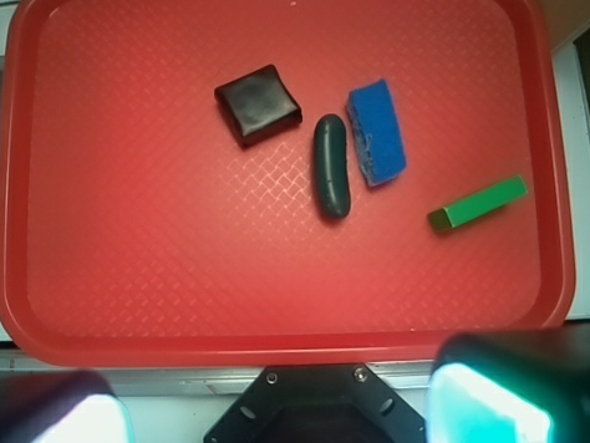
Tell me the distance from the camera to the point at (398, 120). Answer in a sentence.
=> I'd say 31.3 cm.
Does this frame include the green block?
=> Yep.
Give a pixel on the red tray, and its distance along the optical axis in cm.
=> (130, 269), 28.7 cm
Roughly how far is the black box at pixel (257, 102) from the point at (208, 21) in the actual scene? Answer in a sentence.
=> That's roughly 8.4 cm.
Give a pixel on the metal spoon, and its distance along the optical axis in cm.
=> I can't see the metal spoon here.
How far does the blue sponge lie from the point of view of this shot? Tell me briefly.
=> Approximately 29.3 cm.
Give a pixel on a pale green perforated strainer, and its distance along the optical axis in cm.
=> I can't answer that: there isn't a pale green perforated strainer in the photo.
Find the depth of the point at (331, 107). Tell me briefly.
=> Estimated at 31.3 cm.
